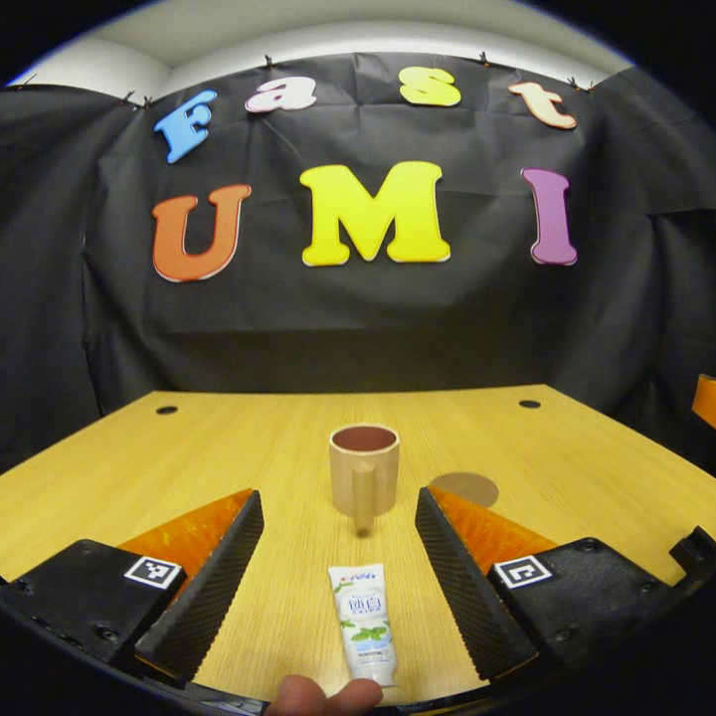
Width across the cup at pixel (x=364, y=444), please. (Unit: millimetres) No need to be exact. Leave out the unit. 64
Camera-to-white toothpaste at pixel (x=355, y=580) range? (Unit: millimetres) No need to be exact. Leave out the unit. 204
